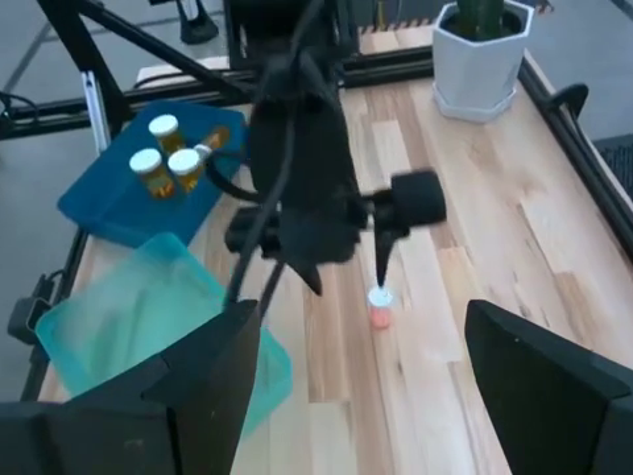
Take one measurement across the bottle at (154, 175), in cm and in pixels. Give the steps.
Physical size ≈ 7.9 cm
Endpoints: (138, 151), (168, 196)
Size in the image = √((168 - 138)² + (196 - 151)²) = 54 px
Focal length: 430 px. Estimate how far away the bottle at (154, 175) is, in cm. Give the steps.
Depth = focal length × physical size / size in the image = 430 × 7.9 / 54 = 62.9 cm
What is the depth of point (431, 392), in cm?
45.5
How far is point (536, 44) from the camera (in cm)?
240.2
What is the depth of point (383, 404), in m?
0.454
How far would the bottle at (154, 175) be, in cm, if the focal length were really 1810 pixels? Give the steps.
Depth = focal length × physical size / size in the image = 1810 × 7.9 / 54 = 264.8 cm
